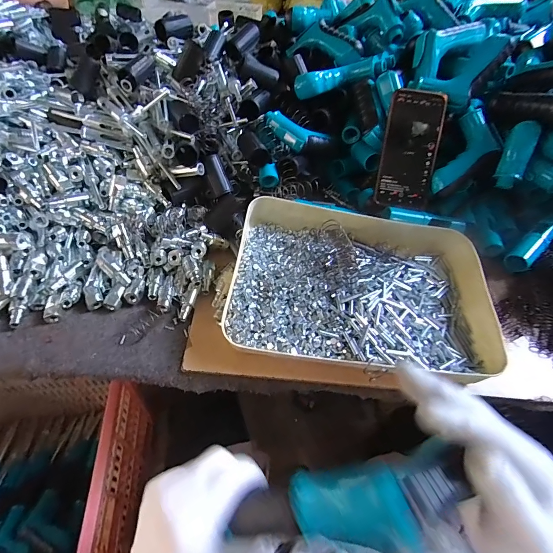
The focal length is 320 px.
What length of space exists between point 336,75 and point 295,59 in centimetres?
7.3

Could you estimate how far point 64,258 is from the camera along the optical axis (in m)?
0.423

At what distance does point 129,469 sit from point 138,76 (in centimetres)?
75.9

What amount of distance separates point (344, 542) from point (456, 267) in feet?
1.307

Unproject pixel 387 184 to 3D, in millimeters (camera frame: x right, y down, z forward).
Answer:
(160, -138, 475)

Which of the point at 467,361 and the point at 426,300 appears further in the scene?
the point at 426,300

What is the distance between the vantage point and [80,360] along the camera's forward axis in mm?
380

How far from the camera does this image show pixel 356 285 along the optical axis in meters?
0.415

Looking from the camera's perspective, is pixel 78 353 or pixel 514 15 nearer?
pixel 78 353

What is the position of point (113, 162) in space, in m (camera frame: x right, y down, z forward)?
(-0.254, -0.178, 0.467)

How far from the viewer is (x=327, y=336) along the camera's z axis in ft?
1.250

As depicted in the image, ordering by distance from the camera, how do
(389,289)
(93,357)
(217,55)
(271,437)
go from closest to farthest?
(93,357) < (389,289) < (217,55) < (271,437)

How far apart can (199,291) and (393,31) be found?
52.3cm

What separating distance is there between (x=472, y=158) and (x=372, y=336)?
30.5 cm

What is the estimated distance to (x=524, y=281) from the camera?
0.479 metres

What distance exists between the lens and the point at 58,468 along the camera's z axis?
29.58 inches

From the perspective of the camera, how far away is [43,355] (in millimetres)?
377

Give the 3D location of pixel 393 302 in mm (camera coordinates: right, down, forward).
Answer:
(144, 30, 416)

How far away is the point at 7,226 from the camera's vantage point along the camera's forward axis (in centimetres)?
40.7

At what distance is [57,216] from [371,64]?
0.516 metres

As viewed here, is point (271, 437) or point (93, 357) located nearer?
point (93, 357)

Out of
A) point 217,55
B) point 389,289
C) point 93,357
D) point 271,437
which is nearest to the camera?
point 93,357

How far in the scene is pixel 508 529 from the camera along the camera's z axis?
0.218 metres
